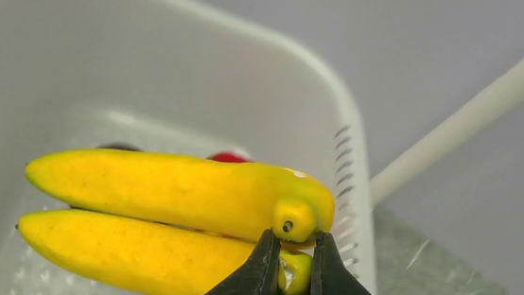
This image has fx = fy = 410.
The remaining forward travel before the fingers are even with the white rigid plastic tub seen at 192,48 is 24.1 cm.
